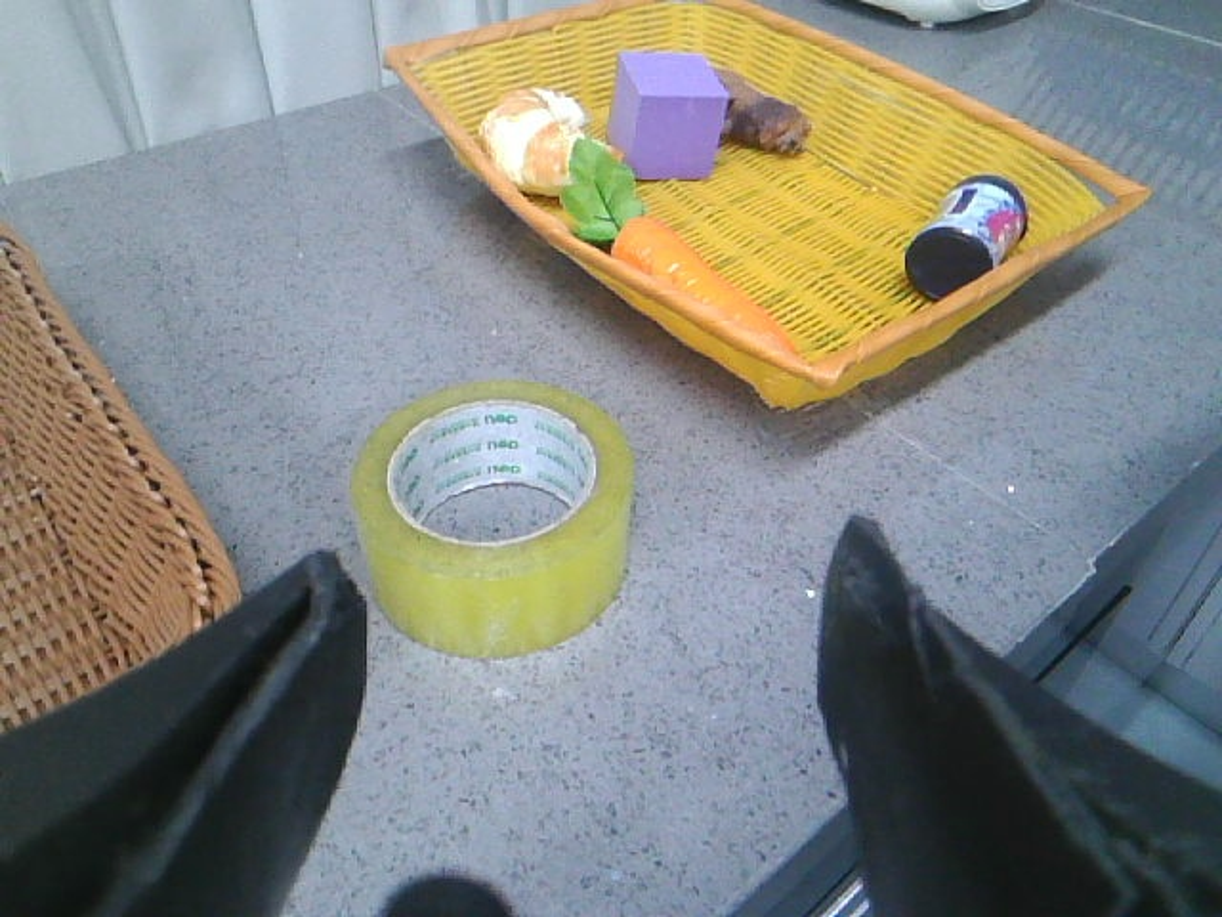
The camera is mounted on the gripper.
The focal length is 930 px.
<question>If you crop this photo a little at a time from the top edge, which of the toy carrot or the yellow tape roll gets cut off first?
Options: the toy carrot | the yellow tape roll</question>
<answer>the toy carrot</answer>
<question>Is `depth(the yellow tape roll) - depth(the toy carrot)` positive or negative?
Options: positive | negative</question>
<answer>negative</answer>
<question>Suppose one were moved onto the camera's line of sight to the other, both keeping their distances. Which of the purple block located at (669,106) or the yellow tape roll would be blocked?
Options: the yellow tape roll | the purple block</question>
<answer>the purple block</answer>
